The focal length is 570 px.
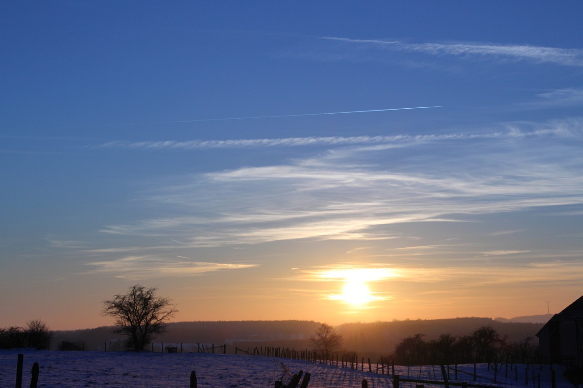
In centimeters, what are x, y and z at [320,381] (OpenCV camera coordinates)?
(218, 1396, 4216)

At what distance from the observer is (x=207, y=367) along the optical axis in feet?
170

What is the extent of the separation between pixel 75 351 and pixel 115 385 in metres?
41.5

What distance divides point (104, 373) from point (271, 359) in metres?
35.7

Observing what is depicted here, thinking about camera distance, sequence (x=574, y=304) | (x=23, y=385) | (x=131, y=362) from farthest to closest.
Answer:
1. (x=574, y=304)
2. (x=131, y=362)
3. (x=23, y=385)

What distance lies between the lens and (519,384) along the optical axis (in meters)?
56.3

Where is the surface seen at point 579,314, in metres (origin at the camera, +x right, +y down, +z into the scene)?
(31.72, 13.29, 62.53)

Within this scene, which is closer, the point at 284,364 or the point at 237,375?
the point at 237,375

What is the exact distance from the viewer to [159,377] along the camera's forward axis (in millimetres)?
39156

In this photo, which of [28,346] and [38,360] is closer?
[38,360]

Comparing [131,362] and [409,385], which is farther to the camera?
[131,362]

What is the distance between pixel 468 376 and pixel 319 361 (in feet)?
69.8

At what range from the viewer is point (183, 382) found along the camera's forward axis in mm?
35750

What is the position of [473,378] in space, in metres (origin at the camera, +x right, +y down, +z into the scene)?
(18.72, 19.02, 58.56)

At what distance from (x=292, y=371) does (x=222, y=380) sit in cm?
1279

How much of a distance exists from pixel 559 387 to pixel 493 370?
11.3 metres

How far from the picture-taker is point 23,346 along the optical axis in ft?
258

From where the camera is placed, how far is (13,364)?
40.9 metres

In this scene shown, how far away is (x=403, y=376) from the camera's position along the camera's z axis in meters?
55.6

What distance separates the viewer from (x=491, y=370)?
6400cm

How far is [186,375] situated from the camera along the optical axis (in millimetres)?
42188

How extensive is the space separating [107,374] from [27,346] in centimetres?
4787

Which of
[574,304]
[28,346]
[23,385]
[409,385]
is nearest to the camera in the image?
[23,385]
